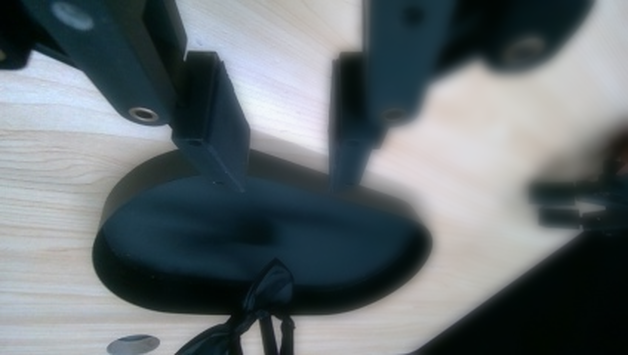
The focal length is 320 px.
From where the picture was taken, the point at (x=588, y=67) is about 255 millimeters away.
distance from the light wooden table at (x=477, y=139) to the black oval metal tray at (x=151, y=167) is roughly 253 millimeters
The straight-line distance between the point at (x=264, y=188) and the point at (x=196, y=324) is 206 millimeters.
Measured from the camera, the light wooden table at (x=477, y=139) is 275 millimeters away.
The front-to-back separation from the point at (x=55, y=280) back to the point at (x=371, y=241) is 87 millimeters.
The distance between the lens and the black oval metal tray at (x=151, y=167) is 191 millimeters.
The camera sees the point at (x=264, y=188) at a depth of 239 millimeters.
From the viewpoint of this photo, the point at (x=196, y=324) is 346 millimeters away.
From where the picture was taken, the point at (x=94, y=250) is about 193 millimeters away.
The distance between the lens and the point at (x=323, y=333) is 465 millimeters.
